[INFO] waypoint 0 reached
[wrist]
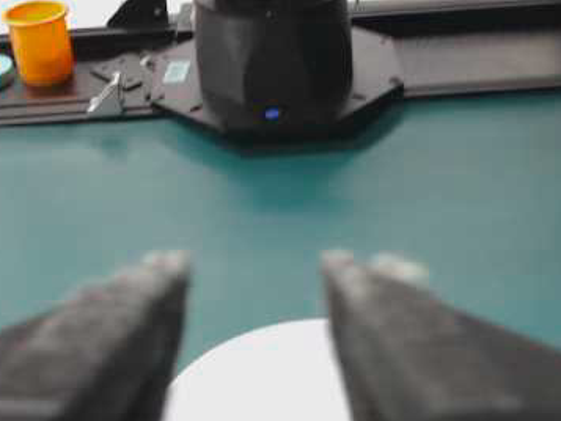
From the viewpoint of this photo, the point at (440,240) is 66.7 cm away.
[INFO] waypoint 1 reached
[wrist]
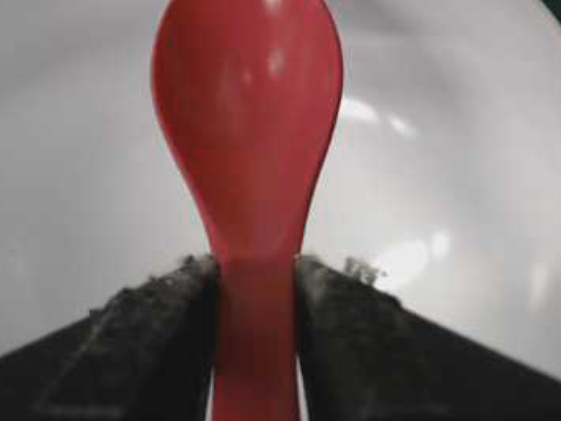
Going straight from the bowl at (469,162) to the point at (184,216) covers 7.1 cm.
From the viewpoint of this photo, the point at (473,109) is 23.0 cm away.
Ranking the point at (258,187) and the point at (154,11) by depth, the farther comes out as the point at (154,11).
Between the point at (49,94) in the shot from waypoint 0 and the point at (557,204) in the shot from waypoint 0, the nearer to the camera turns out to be the point at (557,204) in the shot from waypoint 0.
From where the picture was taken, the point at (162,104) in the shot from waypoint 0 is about 82.7 cm away.
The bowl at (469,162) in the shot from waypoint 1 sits 23.6 cm from the camera.
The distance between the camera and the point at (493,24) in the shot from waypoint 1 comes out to 20.7 cm.
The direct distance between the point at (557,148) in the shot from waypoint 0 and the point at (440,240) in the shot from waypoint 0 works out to 16.0 cm.
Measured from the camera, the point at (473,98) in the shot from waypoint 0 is 85.1 cm away.
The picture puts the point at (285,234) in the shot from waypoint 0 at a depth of 68.1 cm.
